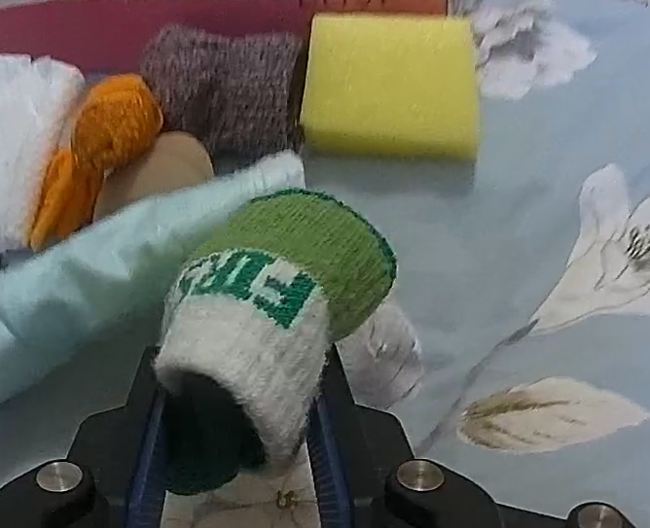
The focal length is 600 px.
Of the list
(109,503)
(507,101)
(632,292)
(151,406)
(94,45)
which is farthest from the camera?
(94,45)

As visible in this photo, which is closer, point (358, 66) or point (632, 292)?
point (632, 292)

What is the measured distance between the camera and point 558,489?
14.1 centimetres

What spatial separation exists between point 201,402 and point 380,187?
14.3 centimetres

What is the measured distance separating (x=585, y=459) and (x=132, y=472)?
0.119 meters

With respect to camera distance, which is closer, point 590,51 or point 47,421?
point 47,421

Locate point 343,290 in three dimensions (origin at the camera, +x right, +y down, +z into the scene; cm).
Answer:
(0.3, 0.5, 11.3)

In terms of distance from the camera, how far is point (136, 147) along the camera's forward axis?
19.0cm

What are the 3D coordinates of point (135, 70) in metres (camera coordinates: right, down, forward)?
(-0.096, -0.099, 0.285)

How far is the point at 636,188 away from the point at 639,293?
0.163 ft

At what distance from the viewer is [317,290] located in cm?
10.7

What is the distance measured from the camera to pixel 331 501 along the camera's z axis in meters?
0.083

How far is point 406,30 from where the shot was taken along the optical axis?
0.223 m

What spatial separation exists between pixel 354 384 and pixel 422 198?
0.076 m

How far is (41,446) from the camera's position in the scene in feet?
0.533

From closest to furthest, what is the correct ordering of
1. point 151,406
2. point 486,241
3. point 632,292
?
point 151,406
point 632,292
point 486,241

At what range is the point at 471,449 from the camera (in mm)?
159

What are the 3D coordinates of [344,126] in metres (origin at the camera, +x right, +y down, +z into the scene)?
(0.008, -0.050, 0.216)

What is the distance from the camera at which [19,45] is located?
0.284 meters

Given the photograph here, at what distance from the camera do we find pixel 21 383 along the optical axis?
0.154m

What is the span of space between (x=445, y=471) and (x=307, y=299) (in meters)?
0.038

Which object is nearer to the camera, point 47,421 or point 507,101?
point 47,421

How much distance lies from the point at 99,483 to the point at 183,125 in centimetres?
17.2
